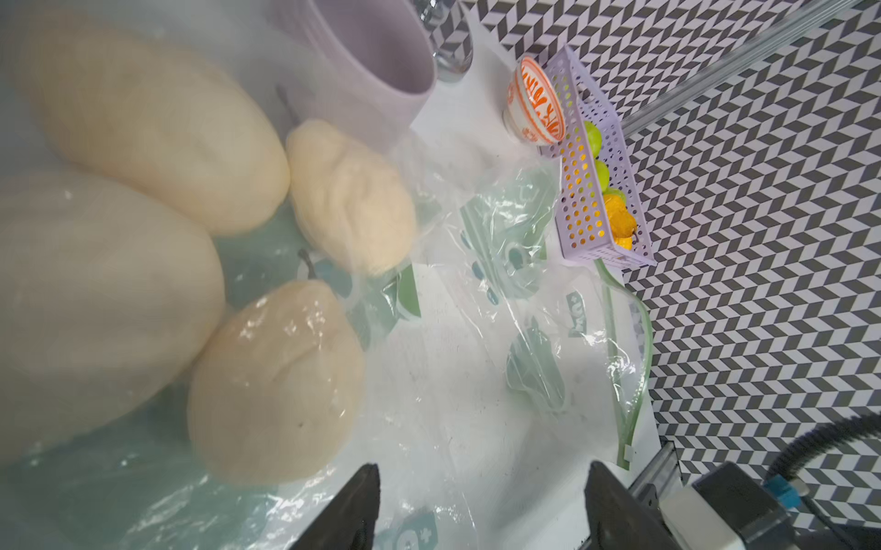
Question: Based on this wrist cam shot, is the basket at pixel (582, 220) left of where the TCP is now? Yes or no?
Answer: No

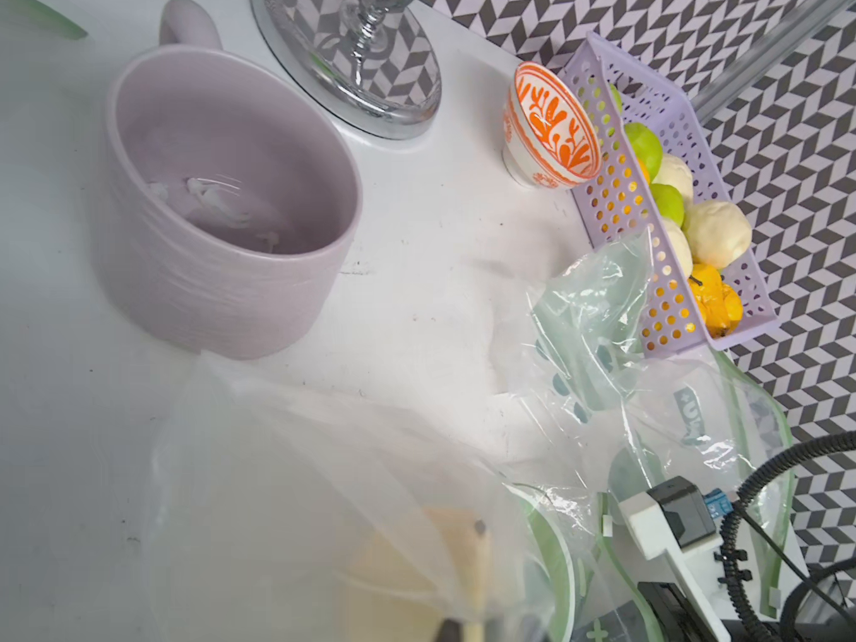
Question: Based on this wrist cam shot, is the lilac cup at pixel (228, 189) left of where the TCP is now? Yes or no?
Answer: Yes

